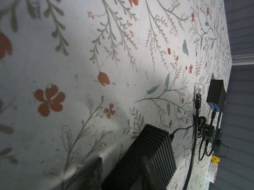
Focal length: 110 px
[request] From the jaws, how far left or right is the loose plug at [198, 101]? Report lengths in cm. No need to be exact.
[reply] 18 centimeters to the right
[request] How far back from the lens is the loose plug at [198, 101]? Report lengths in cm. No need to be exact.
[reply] 25 centimeters
